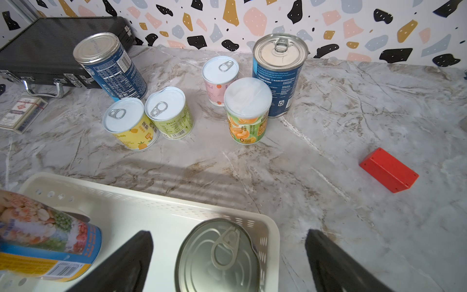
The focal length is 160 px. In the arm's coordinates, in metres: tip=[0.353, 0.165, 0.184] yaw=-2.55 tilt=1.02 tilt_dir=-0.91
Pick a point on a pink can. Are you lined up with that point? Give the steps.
Pink can: at (219, 70)
Spot straight below the gripper: (238, 243)
Offset right in the picture ≈ -0.036 m
Offset up in the picture ≈ 0.283 m
Picture right, in the arm's axes = (cos(yaw), sin(yaw)) = (cos(-2.55), sin(-2.55)) = (-0.830, -0.558)
Picture up, in the arm's axes = (-sin(yaw), cos(yaw)) = (0.558, -0.830)
Move = offset right * picture right + offset up * picture up = -0.036 * (-0.830, -0.558) + 0.283 * (0.558, -0.830) = (0.188, -0.215) m
New position = tip + move = (0.353, 0.165) + (0.188, -0.215) = (0.541, -0.050) m
Length of the move = sqrt(0.188^2 + (-0.215)^2) = 0.286 m
Lined up (within 0.02 m)? 0.286 >= 0.02, so no
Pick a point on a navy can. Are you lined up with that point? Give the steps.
Navy can: at (99, 53)
Spot straight below the gripper: (238, 243)
Offset right in the picture ≈ -0.252 m
Offset up in the picture ≈ 0.285 m
Picture right, in the arm's axes = (cos(yaw), sin(yaw)) = (cos(-2.55), sin(-2.55)) = (-0.830, -0.558)
Picture up, in the arm's axes = (-sin(yaw), cos(yaw)) = (0.558, -0.830)
Move = offset right * picture right + offset up * picture up = -0.252 * (-0.830, -0.558) + 0.285 * (0.558, -0.830) = (0.368, -0.096) m
New position = tip + move = (0.353, 0.165) + (0.368, -0.096) = (0.721, 0.069) m
Length of the move = sqrt(0.368^2 + (-0.096)^2) = 0.380 m
Lined up (within 0.02 m)? 0.380 >= 0.02, so no
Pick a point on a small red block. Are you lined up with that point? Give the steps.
Small red block: at (396, 177)
Spot straight below the gripper: (238, 243)
Offset right in the picture ≈ 0.225 m
Offset up in the picture ≈ 0.084 m
Picture right, in the arm's axes = (cos(yaw), sin(yaw)) = (cos(-2.55), sin(-2.55)) = (-0.830, -0.558)
Picture up, in the arm's axes = (-sin(yaw), cos(yaw)) = (0.558, -0.830)
Move = offset right * picture right + offset up * picture up = 0.225 * (-0.830, -0.558) + 0.084 * (0.558, -0.830) = (-0.140, -0.195) m
New position = tip + move = (0.353, 0.165) + (-0.140, -0.195) = (0.213, -0.030) m
Length of the move = sqrt((-0.140)^2 + (-0.195)^2) = 0.240 m
Lined up (within 0.02 m)? 0.240 >= 0.02, so no
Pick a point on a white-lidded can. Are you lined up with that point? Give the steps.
White-lidded can: at (166, 106)
Spot straight below the gripper: (238, 243)
Offset right in the picture ≈ -0.129 m
Offset up in the picture ≈ 0.200 m
Picture right, in the arm's axes = (cos(yaw), sin(yaw)) = (cos(-2.55), sin(-2.55)) = (-0.830, -0.558)
Picture up, in the arm's axes = (-sin(yaw), cos(yaw)) = (0.558, -0.830)
Move = offset right * picture right + offset up * picture up = -0.129 * (-0.830, -0.558) + 0.200 * (0.558, -0.830) = (0.219, -0.094) m
New position = tip + move = (0.353, 0.165) + (0.219, -0.094) = (0.572, 0.071) m
Length of the move = sqrt(0.219^2 + (-0.094)^2) = 0.238 m
Lined up (within 0.02 m)? 0.238 >= 0.02, so no
